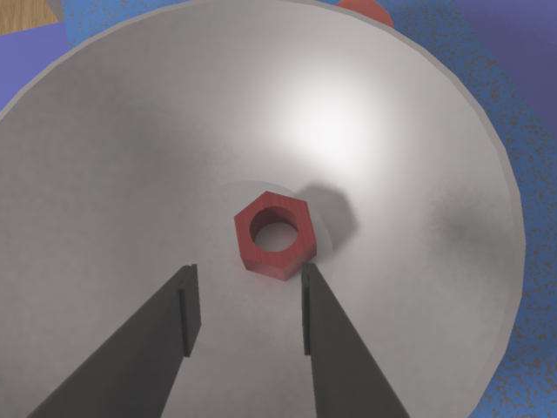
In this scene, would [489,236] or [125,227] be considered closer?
[489,236]

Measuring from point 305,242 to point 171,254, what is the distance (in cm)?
6.4

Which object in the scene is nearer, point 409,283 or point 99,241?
point 409,283

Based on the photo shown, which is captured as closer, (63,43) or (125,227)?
(125,227)

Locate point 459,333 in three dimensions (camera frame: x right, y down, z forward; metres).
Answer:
(0.057, 0.039, 0.144)

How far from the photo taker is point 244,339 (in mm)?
191

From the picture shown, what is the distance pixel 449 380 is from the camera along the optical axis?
0.133m

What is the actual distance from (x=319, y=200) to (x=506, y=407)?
0.367 ft

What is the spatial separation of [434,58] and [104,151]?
0.476 feet

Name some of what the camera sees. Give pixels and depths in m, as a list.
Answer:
- bowl [171,183]: 0.223 m
- nut [265,216]: 0.205 m

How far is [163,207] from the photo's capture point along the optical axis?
220mm

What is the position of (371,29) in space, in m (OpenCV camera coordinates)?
(0.037, -0.071, 0.182)

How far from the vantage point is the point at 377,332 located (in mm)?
175

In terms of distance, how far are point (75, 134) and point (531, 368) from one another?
21.1 centimetres

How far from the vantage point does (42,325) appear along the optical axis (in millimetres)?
171

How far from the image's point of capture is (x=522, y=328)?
0.617ft

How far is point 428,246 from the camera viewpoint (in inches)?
6.95

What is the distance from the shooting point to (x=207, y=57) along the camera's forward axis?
21.0cm
